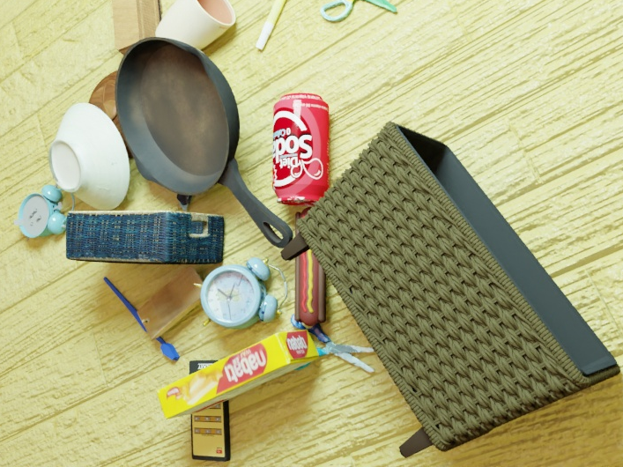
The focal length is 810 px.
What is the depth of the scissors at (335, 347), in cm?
103.9
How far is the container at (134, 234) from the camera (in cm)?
115.3
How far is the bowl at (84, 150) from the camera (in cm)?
126.1
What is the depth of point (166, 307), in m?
1.149
